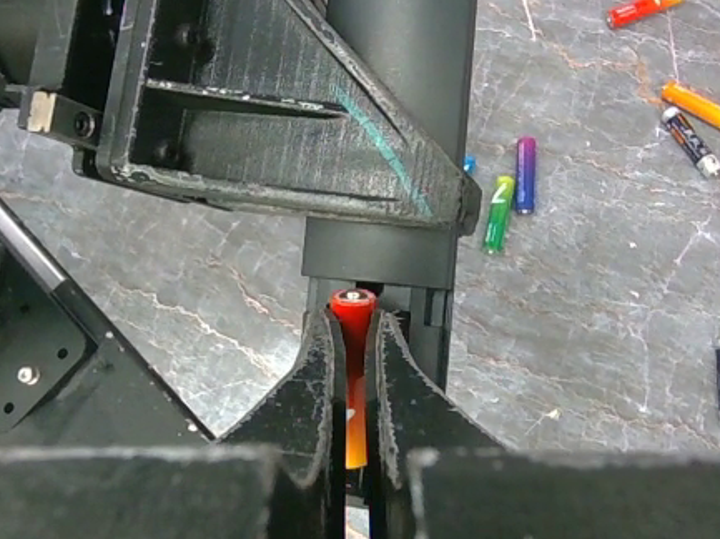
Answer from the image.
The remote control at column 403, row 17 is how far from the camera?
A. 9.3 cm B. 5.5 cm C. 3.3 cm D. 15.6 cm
D
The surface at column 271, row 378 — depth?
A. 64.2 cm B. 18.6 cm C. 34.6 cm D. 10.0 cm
C
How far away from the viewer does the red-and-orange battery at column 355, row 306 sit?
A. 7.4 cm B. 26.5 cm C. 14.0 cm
C
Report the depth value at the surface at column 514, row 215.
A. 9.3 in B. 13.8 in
B
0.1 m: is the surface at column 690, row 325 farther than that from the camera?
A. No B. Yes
B
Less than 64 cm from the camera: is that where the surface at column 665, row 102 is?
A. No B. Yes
B
